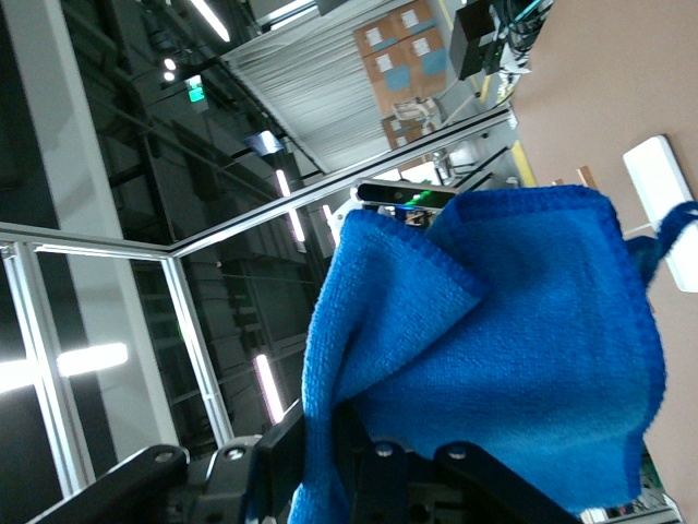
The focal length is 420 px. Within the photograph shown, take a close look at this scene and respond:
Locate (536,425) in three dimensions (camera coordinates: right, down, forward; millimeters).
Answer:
(63, 55, 144)

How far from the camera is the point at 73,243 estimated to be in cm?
88.8

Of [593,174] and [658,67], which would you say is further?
[593,174]

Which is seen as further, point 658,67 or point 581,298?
point 658,67

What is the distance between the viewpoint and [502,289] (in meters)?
0.151

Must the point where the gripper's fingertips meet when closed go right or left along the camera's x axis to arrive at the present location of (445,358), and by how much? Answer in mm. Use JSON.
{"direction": "right", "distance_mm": 43}

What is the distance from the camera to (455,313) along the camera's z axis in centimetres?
13.8

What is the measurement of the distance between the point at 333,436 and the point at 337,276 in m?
0.051

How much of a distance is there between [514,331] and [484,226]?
3.9 centimetres

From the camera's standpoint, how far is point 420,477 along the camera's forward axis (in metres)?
0.105

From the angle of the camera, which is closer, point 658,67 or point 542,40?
point 658,67

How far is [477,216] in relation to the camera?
15.3 cm

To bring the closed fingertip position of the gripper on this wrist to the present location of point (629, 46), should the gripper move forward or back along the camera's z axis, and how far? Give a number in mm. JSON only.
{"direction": "forward", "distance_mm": 415}

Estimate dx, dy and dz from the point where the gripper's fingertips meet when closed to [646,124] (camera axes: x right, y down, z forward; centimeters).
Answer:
(42.8, -25.6, 42.9)

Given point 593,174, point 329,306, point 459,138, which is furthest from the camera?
point 459,138

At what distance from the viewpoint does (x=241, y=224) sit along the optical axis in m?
1.165

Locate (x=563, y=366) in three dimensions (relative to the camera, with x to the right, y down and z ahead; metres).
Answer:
(0.074, 0.036, 0.146)

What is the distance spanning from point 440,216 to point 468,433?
77 mm

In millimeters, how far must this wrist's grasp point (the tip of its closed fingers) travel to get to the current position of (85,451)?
850

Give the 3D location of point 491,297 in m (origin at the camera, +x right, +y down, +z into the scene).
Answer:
(0.050, 0.012, 0.150)

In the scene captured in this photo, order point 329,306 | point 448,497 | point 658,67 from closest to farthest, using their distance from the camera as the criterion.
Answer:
point 448,497, point 329,306, point 658,67

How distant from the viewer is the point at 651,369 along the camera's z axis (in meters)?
0.143

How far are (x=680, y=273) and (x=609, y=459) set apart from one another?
611 millimetres

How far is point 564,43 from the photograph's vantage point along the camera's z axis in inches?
28.82

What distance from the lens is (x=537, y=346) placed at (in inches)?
5.79

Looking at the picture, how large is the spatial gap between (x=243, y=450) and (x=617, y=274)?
13.5 centimetres

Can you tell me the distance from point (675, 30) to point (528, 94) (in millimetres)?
445
